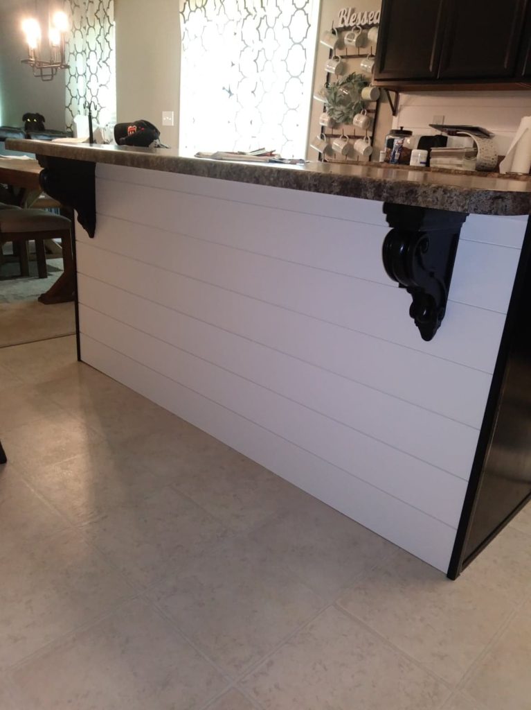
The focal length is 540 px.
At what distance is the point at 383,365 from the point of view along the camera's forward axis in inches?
52.7

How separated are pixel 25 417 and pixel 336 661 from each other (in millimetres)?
1373

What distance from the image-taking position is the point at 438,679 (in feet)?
3.37

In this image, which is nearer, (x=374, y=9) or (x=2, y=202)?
(x=374, y=9)

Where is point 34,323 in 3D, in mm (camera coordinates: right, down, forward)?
(-1240, -169, 2885)

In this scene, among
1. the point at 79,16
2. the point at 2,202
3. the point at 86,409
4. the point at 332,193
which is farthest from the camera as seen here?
the point at 79,16

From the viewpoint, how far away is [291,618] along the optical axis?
3.76ft

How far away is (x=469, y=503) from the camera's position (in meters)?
1.24

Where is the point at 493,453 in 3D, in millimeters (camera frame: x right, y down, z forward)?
(535, 232, 1261)

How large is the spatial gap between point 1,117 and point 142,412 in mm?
6929

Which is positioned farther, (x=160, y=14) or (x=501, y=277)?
(x=160, y=14)

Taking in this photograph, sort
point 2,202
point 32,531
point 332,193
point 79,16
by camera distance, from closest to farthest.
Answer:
point 332,193, point 32,531, point 2,202, point 79,16

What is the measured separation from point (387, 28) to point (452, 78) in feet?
1.66

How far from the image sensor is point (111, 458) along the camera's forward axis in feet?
5.55

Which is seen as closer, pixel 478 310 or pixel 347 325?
pixel 478 310

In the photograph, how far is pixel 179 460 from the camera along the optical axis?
5.61 feet

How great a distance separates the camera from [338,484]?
4.95 ft

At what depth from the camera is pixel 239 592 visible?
1.21 metres

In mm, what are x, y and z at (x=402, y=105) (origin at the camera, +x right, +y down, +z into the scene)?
(818, -1484, 3199)

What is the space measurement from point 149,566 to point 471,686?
72cm

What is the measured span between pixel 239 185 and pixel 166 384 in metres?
0.81

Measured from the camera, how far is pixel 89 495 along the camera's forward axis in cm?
151

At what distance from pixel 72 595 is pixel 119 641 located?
167 millimetres
